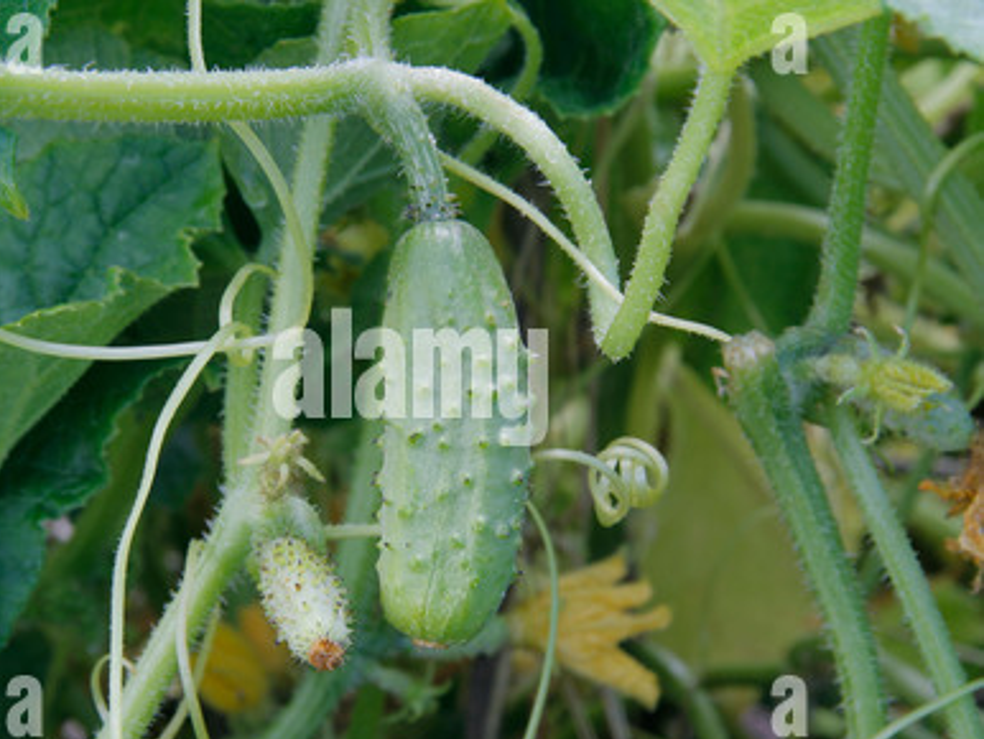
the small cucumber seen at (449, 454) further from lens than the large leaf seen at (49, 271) No
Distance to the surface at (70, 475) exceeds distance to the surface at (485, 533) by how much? 9.9 cm
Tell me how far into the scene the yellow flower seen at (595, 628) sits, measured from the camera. 55.7 cm
